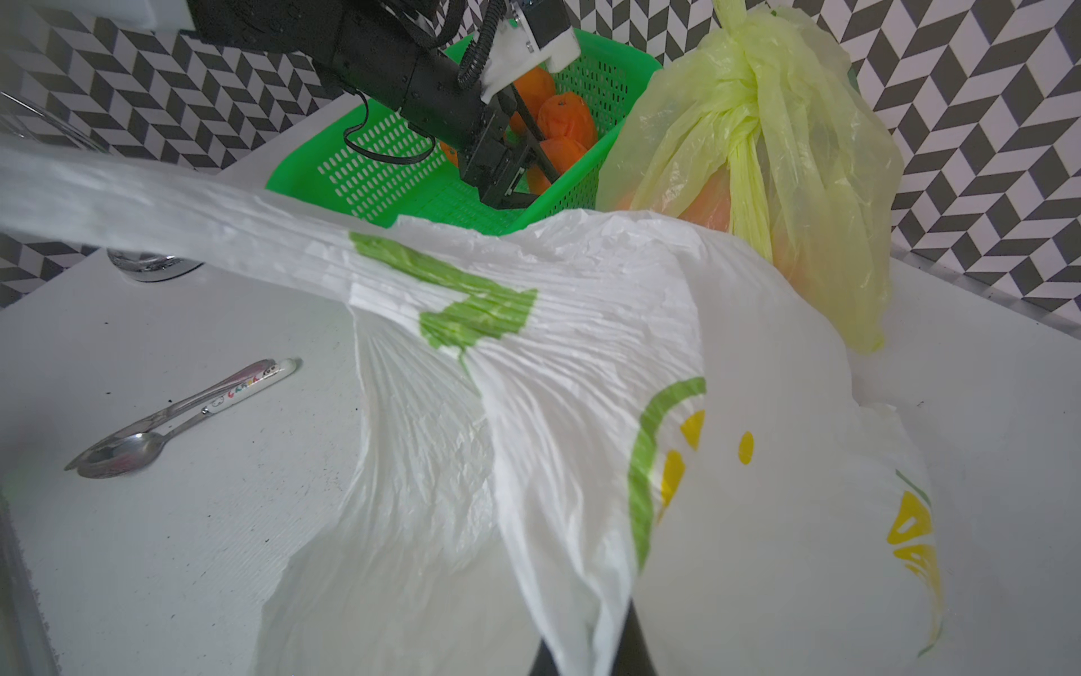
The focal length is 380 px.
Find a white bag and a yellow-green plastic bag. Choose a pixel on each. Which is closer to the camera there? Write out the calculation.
White bag: pixel (591, 315), depth ~ 11.1 cm
Yellow-green plastic bag: pixel (752, 118), depth ~ 24.3 cm
Compare the depths: 11.1 < 24.3
Closer to the camera: white bag
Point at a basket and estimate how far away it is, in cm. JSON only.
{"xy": [324, 174], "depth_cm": 40.2}
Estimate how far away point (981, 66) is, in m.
0.268
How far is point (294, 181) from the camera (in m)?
0.379
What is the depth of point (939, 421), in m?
0.320
